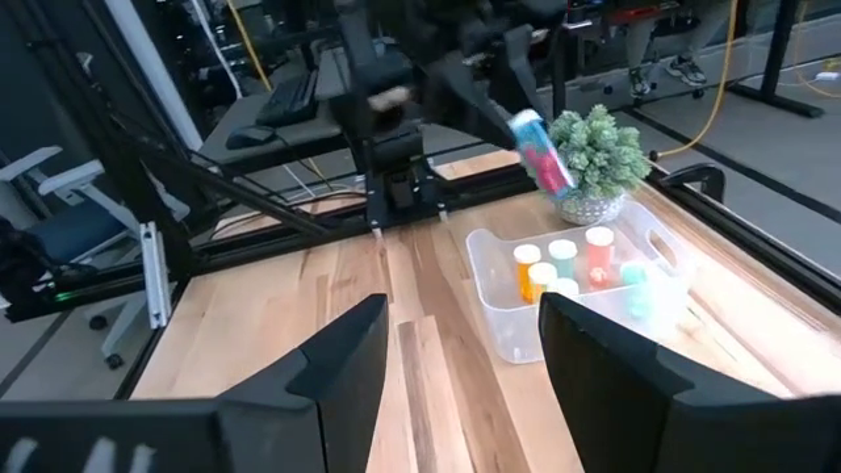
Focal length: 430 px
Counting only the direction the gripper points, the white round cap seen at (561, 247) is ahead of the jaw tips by 31.9 cm.
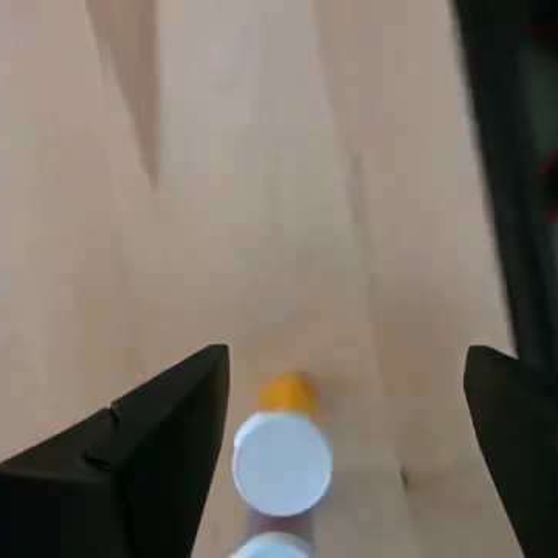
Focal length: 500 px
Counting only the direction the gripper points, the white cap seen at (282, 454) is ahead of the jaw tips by 1.4 cm.
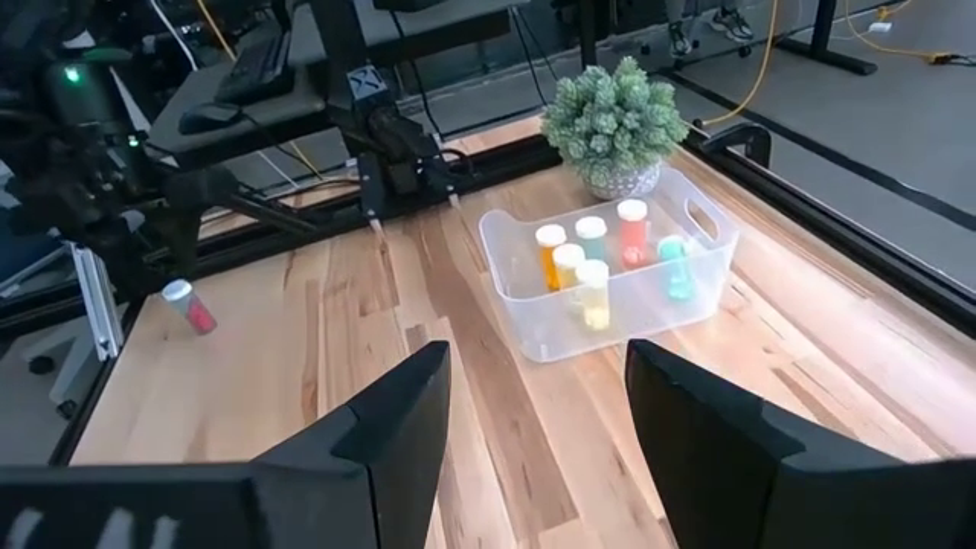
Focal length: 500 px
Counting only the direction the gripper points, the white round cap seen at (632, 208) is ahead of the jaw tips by 35.3 cm.
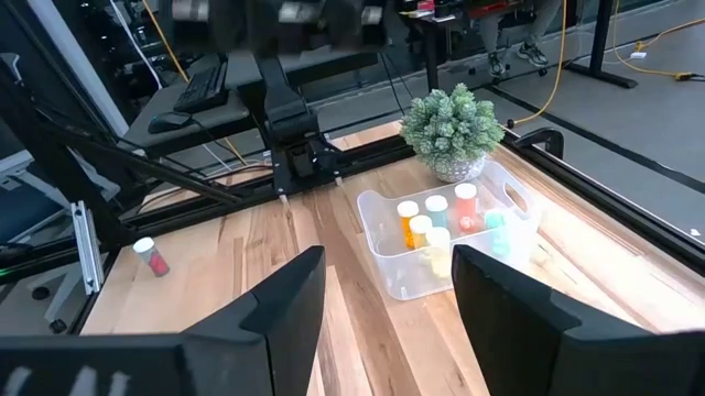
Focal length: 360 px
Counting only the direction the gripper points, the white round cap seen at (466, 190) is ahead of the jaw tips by 34.2 cm.
